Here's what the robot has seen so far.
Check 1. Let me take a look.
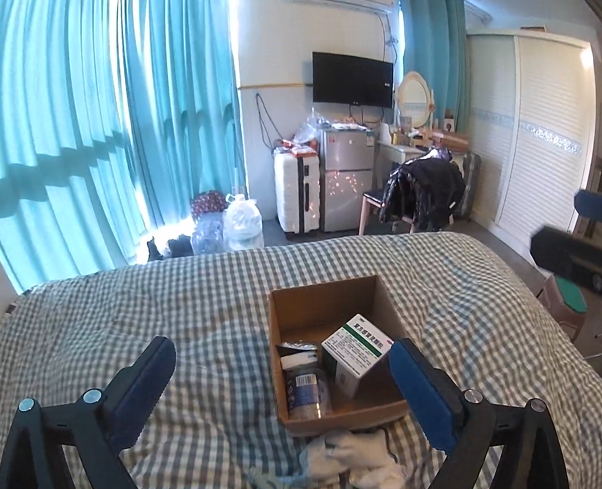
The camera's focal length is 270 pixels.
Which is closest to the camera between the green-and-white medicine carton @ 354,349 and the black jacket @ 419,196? the green-and-white medicine carton
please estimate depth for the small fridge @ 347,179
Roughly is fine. 2.00 metres
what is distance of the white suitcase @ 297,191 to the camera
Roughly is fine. 1.91 metres
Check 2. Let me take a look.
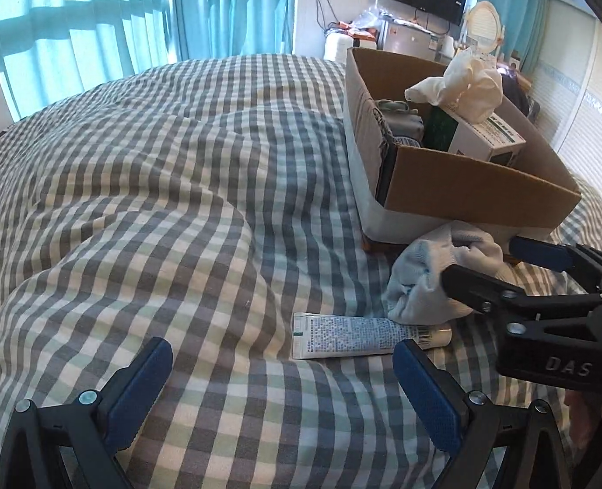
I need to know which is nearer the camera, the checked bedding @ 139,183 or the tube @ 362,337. the tube
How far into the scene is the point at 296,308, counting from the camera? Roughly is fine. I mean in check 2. 0.18 metres
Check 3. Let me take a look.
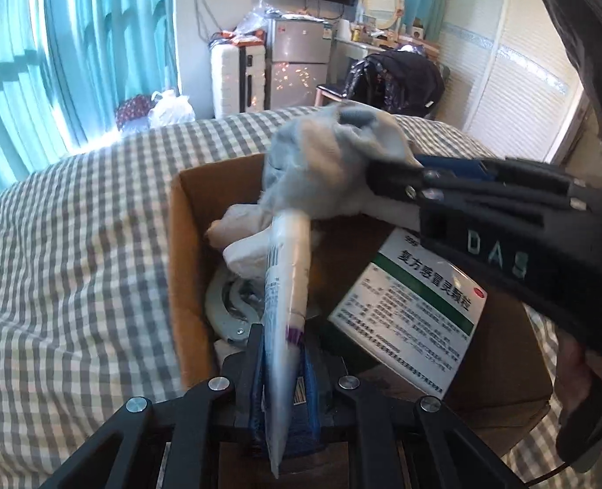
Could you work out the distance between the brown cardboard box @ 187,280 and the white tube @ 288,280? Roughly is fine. 0.07 metres
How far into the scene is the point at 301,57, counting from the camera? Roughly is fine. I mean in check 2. 0.43 metres
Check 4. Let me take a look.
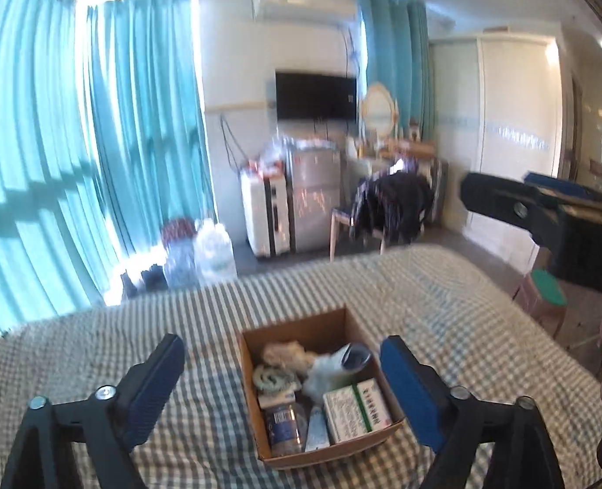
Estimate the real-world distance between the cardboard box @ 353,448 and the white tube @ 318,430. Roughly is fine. 0.06 metres
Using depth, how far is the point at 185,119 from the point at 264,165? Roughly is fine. 0.79 metres
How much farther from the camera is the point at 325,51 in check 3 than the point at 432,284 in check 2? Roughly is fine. 1.31 metres
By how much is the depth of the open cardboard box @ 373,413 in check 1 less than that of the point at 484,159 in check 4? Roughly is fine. 1.74 metres
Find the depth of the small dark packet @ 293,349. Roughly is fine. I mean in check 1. 0.38 metres
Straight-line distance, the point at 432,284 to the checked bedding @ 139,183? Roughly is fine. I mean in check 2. 0.23 metres
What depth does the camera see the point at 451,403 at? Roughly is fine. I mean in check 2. 0.06 metres
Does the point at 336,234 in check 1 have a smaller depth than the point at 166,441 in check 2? no
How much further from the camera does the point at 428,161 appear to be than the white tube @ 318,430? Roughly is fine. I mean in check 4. 1.89 metres
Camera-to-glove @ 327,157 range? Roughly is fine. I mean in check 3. 0.12 metres
